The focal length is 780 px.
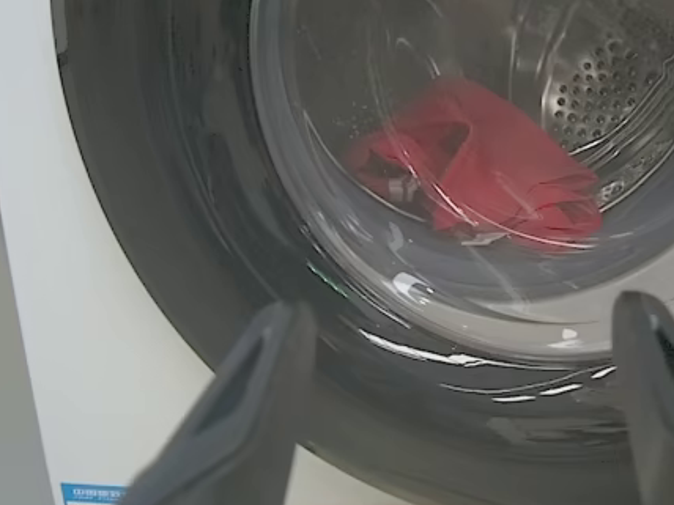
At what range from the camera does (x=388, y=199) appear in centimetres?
48.3

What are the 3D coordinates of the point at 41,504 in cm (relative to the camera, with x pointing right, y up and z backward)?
(-23.0, -20.0, -67.8)

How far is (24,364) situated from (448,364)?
21.00 inches

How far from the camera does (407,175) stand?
1.588 ft

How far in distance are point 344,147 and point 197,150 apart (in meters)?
0.09

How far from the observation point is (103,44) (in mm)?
369

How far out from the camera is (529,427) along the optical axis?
0.41m

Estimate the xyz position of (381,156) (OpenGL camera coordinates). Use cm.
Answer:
(2.9, 5.9, -47.7)

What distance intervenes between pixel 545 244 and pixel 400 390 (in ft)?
0.43

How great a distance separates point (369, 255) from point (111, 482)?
9.11 inches

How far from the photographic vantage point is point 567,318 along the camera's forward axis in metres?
0.44

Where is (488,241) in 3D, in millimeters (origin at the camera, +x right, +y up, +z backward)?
(97, 6, -481)

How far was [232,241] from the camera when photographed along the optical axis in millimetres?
426

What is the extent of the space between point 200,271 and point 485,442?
0.18m

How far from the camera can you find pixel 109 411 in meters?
0.51

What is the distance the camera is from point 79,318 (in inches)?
18.91

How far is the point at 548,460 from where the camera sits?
398 mm

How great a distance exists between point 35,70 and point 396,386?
0.822 feet
